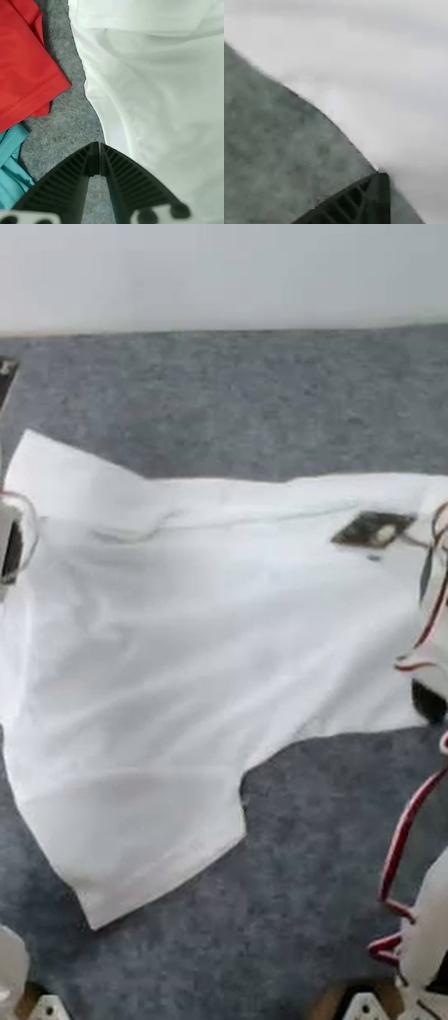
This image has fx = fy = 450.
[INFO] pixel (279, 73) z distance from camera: 12.7 cm
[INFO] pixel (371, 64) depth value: 11.5 cm
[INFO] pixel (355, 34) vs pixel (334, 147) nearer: Pixel (355, 34)
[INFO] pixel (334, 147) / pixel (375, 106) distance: 2.1 cm
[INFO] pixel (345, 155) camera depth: 13.4 cm
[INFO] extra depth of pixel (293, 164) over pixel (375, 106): 2.2 cm
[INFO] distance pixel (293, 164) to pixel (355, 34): 5.0 cm
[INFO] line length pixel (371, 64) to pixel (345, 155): 3.2 cm
